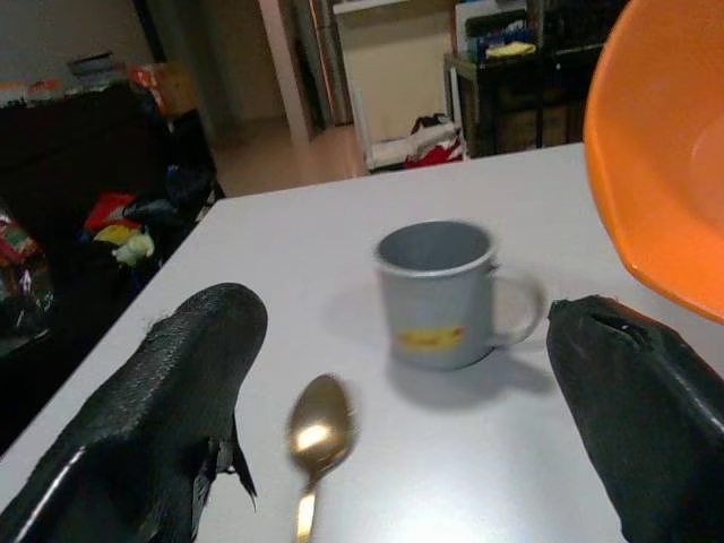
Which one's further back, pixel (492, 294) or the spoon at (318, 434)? Pixel (492, 294).
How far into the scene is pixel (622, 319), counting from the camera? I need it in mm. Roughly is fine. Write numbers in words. Seventy-seven millimetres.
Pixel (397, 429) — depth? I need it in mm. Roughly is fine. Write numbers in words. Two hundred seventy-two millimetres.
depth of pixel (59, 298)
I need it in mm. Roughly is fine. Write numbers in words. One thousand one hundred ten millimetres.
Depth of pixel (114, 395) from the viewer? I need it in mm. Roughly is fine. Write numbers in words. Sixty-one millimetres.
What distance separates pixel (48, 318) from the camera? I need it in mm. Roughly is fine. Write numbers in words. One thousand twenty-five millimetres.
